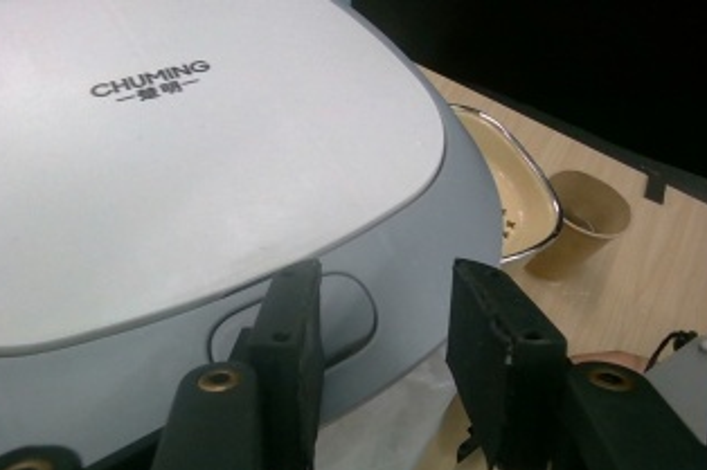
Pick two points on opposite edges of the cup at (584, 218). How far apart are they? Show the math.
Real size ≈ 8.5 cm
Endpoints: (568, 276), (596, 178)
Size in pixels = sqrt((596 - 568)^2 + (276 - 178)^2) = 102 px
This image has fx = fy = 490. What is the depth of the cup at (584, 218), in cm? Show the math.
Depth = focal length * real size / size in pixels = 490 * 8.5 / 102 = 40.8 cm
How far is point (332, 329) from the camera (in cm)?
12.1
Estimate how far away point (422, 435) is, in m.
0.159
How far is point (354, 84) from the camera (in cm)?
16.9
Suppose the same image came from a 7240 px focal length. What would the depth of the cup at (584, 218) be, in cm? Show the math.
Depth = focal length * real size / size in pixels = 7240 * 8.5 / 102 = 603.3 cm
